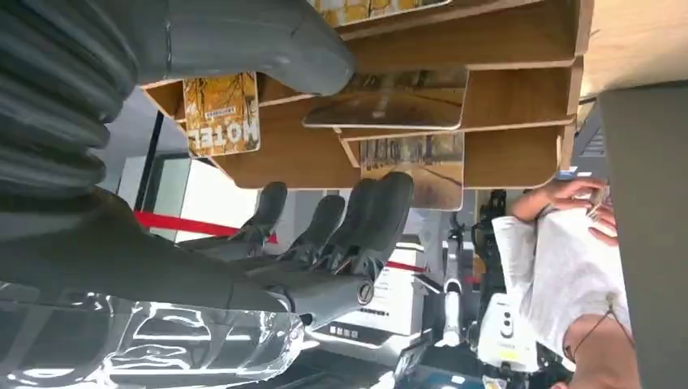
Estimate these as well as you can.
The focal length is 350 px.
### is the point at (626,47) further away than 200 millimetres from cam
Yes

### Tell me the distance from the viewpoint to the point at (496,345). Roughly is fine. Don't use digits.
One thousand seven hundred seventy-three millimetres

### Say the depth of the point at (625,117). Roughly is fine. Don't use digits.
Two hundred ninety-three millimetres

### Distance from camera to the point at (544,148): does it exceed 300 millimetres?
No

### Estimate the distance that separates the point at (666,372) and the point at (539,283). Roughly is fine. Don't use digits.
Seven hundred sixty-two millimetres

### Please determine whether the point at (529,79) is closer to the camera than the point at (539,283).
Yes

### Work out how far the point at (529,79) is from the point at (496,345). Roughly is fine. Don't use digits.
One thousand nine hundred forty-six millimetres

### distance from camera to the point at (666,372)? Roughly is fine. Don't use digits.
One hundred ninety-five millimetres

